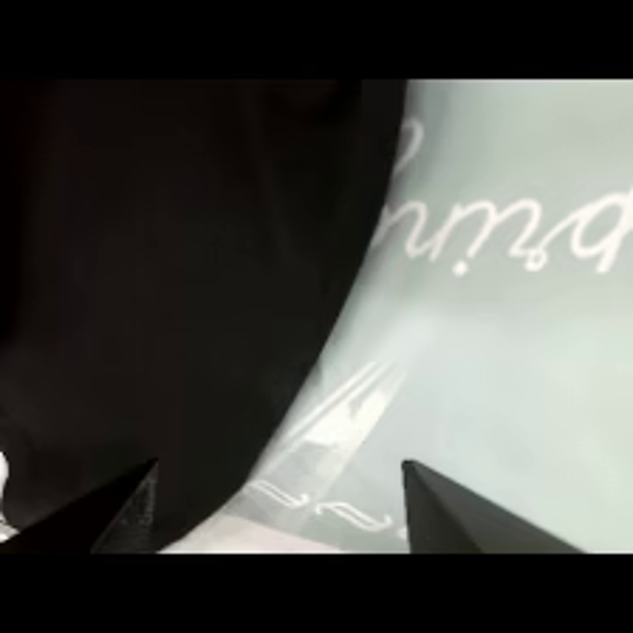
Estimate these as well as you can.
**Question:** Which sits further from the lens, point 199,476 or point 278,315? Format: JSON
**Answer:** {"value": "point 199,476"}

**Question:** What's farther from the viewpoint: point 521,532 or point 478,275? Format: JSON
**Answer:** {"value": "point 478,275"}

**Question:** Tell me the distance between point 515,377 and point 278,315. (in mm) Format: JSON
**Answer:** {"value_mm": 80}

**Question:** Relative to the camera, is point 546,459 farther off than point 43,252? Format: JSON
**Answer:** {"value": false}

